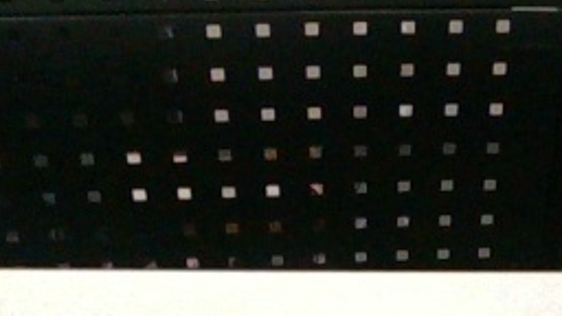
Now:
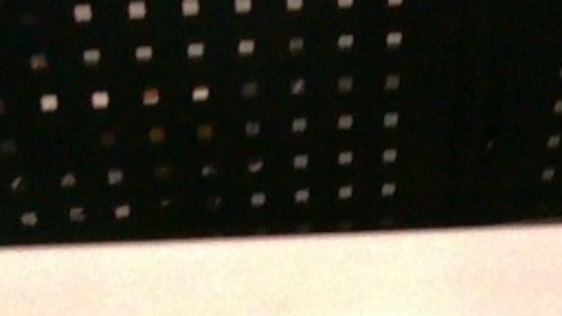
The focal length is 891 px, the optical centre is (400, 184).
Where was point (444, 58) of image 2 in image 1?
[542, 127]
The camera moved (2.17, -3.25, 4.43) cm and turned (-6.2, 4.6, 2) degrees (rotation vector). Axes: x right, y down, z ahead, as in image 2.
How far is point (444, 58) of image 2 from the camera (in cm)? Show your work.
Match in image 1: (542, 127)
Lens distortion: small
Corrected for the turn = (542, 127) rotated by (6.2, -4.6, -2) degrees = (467, 26)
Parallax in y = 26 - 58 = -32 px
Pixels from centre = 26 - 184 = -158 px
Depth = (focal length · move down - pixels from centre · move ahead) / parallax = (891 · (-3.25) - (-158) · 4.43) / (-32) = (-2895.75 - (-699.94)) / (-32) = -2195.81 / (-32) = 68.6 cm
